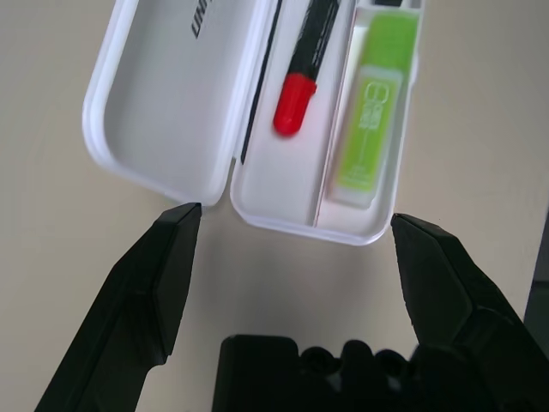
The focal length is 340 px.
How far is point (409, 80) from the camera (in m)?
0.188
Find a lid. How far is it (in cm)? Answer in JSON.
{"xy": [170, 89], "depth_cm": 14.1}
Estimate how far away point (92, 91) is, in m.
0.108
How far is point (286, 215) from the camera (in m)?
0.183
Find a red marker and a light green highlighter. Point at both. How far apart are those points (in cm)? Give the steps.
Red marker: pixel (300, 83), depth ≈ 18.8 cm
Light green highlighter: pixel (388, 53), depth ≈ 18.8 cm
Offset in the image plane ≈ 5.2 cm
Depth offset = 18.8 − 18.8 = 0.0 cm
Total distance = √(offset in the image plane² + depth offset²) = √(5.2² + 0.0²) = 5.2 cm
